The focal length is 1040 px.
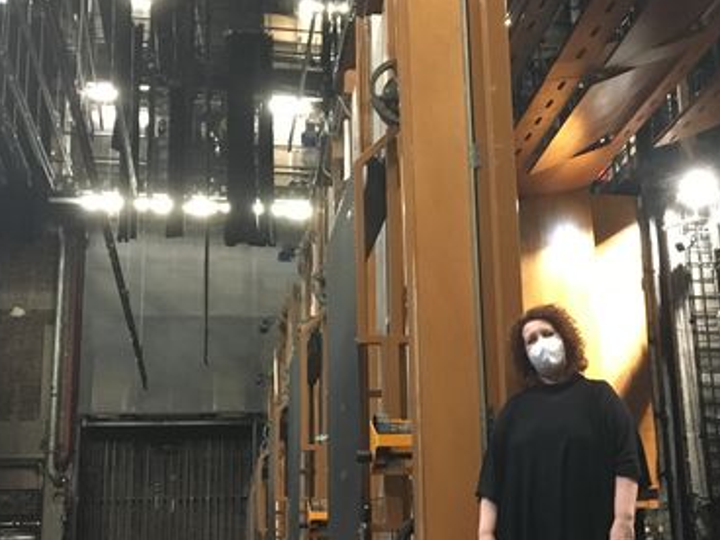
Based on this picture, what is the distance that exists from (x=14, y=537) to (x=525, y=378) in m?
15.3

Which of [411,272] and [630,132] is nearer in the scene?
[411,272]

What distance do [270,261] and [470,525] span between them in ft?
50.2

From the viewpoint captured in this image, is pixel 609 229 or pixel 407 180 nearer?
pixel 407 180

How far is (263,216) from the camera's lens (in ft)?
52.4

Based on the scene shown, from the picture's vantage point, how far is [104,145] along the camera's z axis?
17.6 metres

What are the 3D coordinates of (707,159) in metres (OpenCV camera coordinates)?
(4.10, -1.32, 11.98)

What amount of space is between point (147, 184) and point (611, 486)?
12757 mm

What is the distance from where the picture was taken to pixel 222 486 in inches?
675

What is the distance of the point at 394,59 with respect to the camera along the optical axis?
3.89m

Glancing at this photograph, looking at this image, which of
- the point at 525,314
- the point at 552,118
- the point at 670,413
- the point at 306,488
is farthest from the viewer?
the point at 670,413

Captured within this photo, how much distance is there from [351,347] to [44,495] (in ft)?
46.1

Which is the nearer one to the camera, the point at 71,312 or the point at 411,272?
the point at 411,272

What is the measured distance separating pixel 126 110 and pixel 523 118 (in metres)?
6.94

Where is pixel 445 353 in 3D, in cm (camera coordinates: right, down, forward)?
(28, 27, 338)

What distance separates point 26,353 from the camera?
17.8m

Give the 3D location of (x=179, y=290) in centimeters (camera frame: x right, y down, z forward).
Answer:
(-298, 36, 1792)

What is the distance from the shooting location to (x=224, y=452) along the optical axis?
17.4 m

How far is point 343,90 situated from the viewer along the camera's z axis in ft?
20.4

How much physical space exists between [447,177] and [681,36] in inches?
239

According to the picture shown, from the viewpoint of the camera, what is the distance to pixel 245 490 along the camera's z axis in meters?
17.2

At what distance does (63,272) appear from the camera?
58.9 feet

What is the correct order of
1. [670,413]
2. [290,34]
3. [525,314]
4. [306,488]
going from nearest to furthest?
[525,314] → [306,488] → [670,413] → [290,34]
